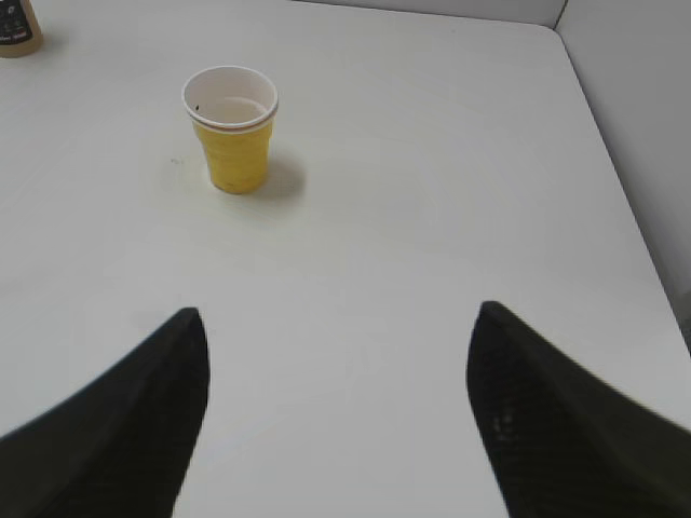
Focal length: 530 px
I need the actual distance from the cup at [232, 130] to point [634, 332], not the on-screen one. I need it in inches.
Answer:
12.7in
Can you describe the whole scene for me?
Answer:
A mostly empty white table fills the view, with a yellow and white cup standing toward the upper left. Part of a brown and black object peeks in at the top left corner, and a grey surface lies beyond the table's right edge. Two dark, out-of-focus gripper fingers reach in from the bottom.
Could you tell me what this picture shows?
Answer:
A yellow cup with a white rim stands on a white tabletop, with two dark, blurry gripper fingers in the foreground.
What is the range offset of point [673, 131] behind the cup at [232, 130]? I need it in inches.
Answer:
3.3in
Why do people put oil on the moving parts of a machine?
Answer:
Oil reduces friction, so the parts move smoothly and wear out more slowly.
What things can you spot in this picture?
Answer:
yellow and white cup, brown and black object, white table, dark gripper fingers
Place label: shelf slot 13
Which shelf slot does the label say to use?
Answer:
slot 13
